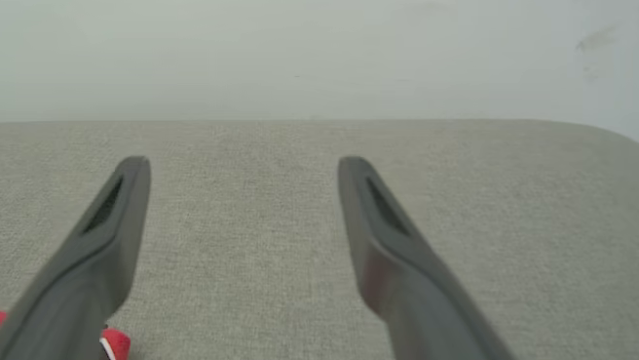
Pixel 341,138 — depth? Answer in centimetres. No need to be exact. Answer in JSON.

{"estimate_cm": 47}

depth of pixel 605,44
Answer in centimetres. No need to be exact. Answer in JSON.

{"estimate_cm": 65}

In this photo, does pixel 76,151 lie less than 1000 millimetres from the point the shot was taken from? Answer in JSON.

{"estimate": true}

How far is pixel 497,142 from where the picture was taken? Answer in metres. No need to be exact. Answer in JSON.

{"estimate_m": 0.47}

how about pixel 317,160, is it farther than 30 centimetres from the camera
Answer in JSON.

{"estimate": true}

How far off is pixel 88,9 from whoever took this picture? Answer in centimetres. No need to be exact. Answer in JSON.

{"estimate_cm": 59}

